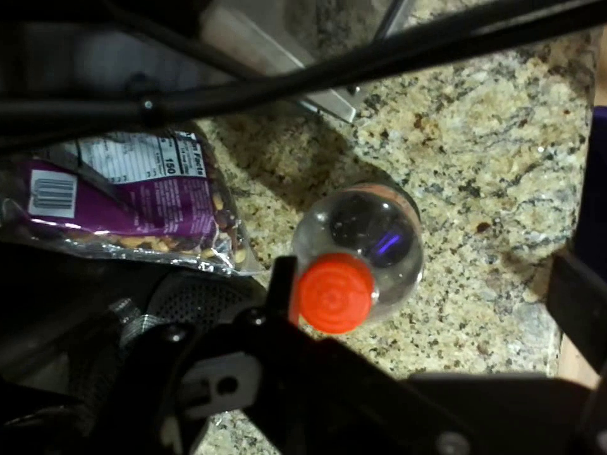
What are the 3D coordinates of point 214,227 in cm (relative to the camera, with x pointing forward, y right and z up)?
(36.2, -6.7, 0.0)

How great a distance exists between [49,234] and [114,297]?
0.057 m

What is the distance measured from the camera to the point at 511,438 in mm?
78

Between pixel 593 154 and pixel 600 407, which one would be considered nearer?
pixel 600 407

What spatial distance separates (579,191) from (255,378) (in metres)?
0.335

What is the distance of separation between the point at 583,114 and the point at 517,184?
71 millimetres

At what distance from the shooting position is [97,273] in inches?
12.70

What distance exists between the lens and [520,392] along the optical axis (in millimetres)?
89

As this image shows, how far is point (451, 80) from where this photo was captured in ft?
1.179

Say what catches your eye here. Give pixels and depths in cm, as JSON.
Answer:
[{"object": "countertop", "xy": [482, 189], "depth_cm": 36.6}]

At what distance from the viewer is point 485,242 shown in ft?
1.217

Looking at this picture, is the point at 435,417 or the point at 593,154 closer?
the point at 435,417

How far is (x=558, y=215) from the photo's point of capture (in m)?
0.355

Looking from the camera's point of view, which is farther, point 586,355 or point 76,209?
point 76,209

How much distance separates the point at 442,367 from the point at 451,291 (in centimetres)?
6.9

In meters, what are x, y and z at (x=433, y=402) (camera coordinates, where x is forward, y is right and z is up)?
(0.084, 0.024, -0.032)

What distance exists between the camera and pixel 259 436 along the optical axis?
444mm

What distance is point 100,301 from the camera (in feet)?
1.015
